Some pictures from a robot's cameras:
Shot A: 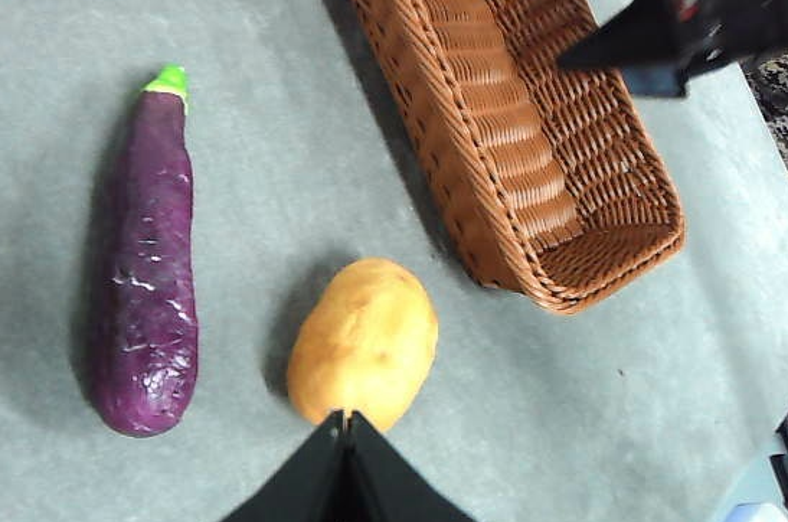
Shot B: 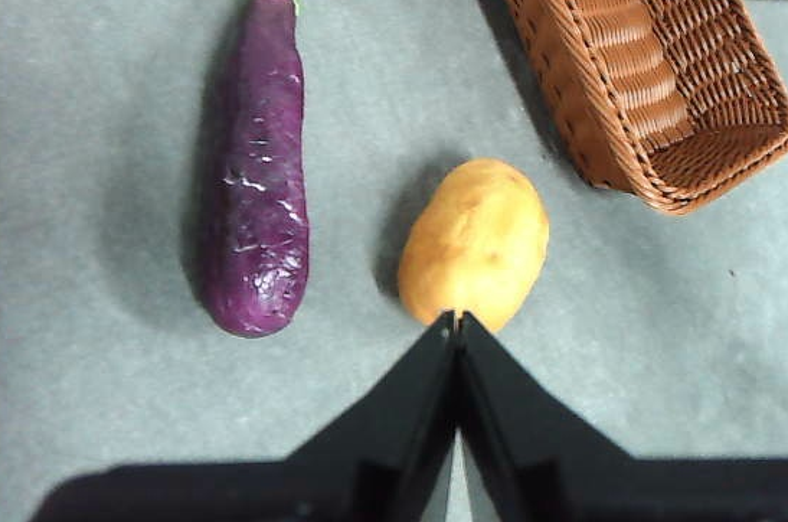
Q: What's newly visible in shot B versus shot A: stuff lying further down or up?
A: Down.
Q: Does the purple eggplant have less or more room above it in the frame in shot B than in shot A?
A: Less.
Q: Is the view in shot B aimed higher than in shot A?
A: No.
